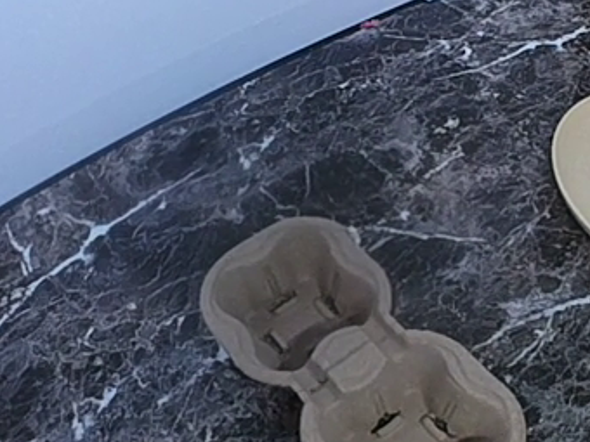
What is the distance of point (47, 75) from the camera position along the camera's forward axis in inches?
19.12

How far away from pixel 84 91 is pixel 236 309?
0.271 metres

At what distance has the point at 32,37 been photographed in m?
0.457

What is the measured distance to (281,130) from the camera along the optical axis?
51.4cm

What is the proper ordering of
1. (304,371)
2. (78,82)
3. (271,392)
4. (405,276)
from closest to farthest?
(304,371)
(271,392)
(405,276)
(78,82)

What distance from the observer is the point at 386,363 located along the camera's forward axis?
0.322m

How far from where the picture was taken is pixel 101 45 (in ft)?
1.632

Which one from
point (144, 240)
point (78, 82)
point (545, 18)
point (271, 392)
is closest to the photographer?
point (271, 392)

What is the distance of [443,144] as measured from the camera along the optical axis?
0.476m

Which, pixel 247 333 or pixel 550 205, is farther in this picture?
pixel 550 205

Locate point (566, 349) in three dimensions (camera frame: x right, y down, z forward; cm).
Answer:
(17.2, 8.3, 34.6)

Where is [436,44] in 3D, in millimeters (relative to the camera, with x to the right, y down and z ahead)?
(140, -176, 563)

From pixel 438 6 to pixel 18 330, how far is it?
522 millimetres

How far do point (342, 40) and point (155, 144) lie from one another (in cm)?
21.8

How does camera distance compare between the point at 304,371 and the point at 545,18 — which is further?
the point at 545,18

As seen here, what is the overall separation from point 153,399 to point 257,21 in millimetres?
374

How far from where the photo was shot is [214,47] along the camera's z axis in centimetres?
56.2

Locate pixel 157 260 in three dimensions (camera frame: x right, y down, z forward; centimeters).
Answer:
(-10.5, 3.0, 44.3)

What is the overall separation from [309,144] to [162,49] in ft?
0.561

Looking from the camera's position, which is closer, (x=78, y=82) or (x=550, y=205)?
(x=550, y=205)

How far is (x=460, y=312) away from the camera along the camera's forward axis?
1.238ft

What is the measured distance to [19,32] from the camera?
44.8 centimetres

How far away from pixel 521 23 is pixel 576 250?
0.295 meters
